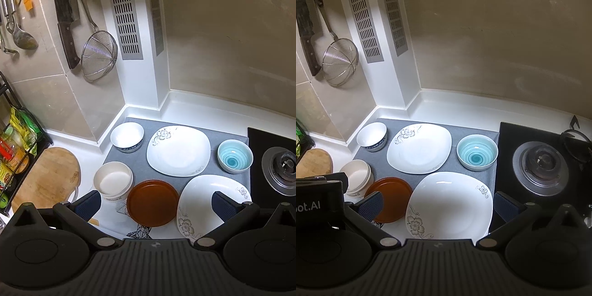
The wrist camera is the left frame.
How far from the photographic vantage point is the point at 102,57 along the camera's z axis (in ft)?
1.376

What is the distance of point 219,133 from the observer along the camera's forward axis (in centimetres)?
59.9

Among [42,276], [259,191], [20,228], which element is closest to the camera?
[42,276]

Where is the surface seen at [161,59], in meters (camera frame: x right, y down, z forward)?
(0.048, -0.329, 0.569)

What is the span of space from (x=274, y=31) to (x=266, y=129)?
40.4 cm

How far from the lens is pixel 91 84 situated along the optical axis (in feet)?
1.564

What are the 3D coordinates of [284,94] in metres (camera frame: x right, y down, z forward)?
(0.552, -0.224, 0.503)

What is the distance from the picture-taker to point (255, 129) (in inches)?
23.38

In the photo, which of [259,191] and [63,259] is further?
[259,191]

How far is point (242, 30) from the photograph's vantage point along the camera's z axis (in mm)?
413

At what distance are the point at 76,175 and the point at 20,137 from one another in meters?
0.312

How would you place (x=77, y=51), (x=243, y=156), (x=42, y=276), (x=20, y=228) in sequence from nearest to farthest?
(x=42, y=276) < (x=20, y=228) < (x=77, y=51) < (x=243, y=156)

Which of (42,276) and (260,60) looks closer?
(42,276)

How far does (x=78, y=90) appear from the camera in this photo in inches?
17.28

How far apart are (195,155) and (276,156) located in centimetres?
30.3

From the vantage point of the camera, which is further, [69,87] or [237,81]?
[237,81]

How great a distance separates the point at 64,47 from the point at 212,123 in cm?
57.3

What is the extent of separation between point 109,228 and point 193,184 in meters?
0.274

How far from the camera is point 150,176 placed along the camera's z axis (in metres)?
0.527

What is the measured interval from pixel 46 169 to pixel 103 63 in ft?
1.485

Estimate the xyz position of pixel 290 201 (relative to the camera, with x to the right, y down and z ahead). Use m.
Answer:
(0.457, 0.172, 0.386)

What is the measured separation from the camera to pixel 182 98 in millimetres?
731

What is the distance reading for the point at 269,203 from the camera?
0.402 metres
